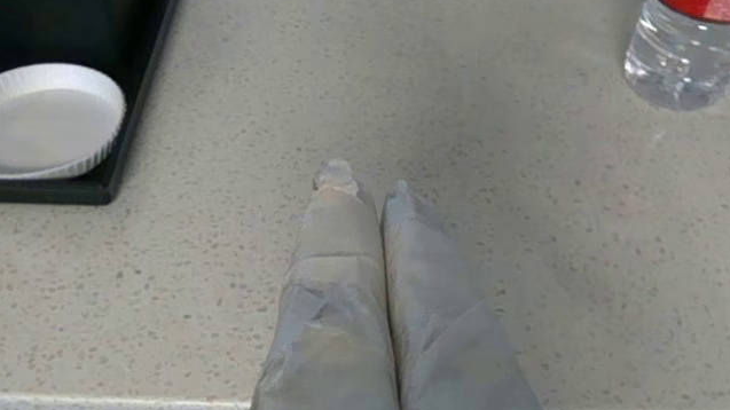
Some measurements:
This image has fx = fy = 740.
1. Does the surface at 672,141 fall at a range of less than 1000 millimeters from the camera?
Yes.
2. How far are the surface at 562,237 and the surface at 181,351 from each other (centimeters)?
Roughly 20.1 centimeters in a straight line.
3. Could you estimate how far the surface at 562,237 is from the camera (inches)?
Roughly 15.4 inches.
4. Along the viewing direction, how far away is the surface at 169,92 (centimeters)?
Close to 45.9 centimeters.
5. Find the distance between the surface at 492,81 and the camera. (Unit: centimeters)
The surface at 492,81 sits about 48.2 centimeters away.
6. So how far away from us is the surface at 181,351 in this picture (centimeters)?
I'd say 32.2 centimeters.
